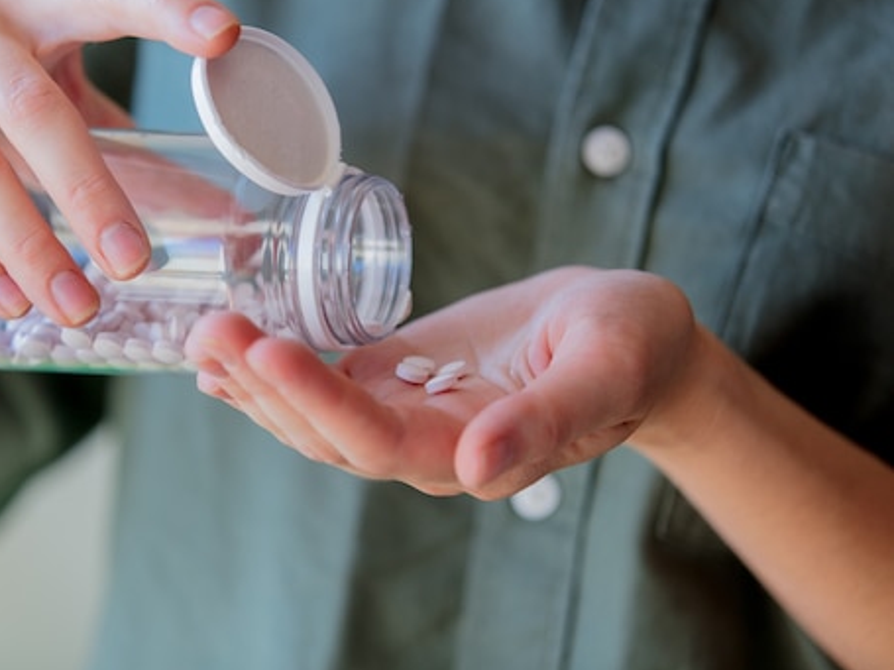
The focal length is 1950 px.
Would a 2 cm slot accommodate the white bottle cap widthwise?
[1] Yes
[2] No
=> [2]
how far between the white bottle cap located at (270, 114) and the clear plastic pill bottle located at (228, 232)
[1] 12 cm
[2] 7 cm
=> [2]
